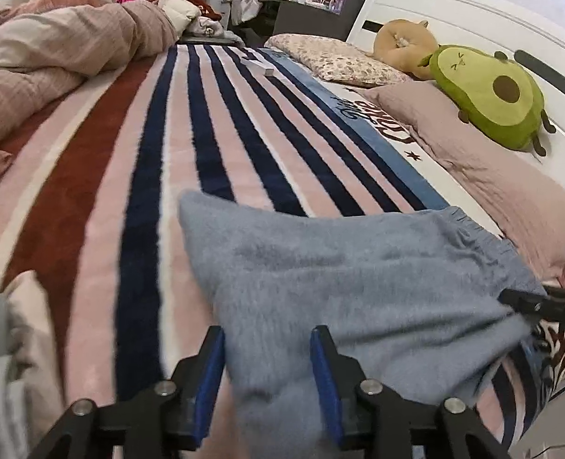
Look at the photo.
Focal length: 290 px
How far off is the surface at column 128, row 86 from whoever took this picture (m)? 0.486
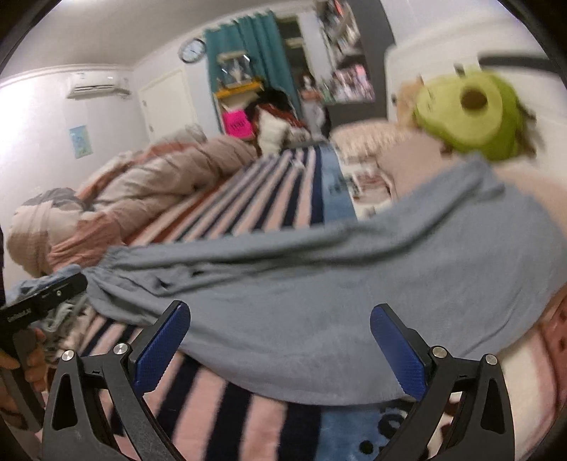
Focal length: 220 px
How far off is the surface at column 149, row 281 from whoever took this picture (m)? 0.334
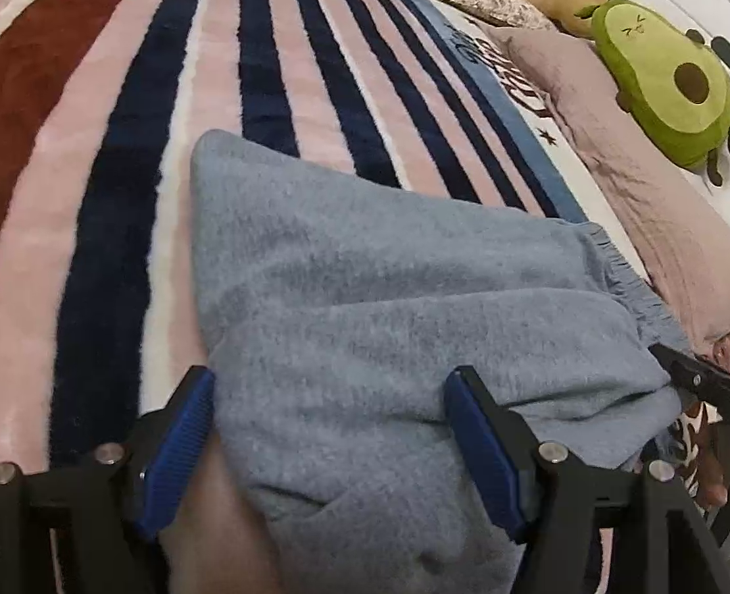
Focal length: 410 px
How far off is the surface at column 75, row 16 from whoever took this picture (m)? 0.173
